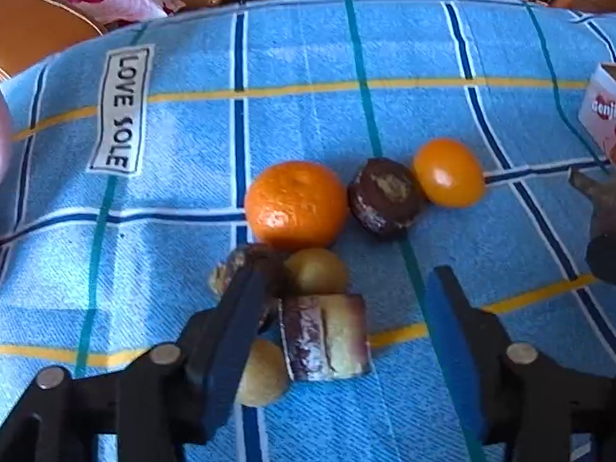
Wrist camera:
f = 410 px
**Could you work out how the orange located at (297, 200) must move to reach the dark brown round fruit located at (385, 197), in terms of the camera's left/right, up/down and forward/back? I need it in cm.**
right by 4.0 cm, then up by 0.0 cm, then forward by 1.7 cm

**Is the dark brown round fruit located at (385, 197) less wide than 2 cm?**
no

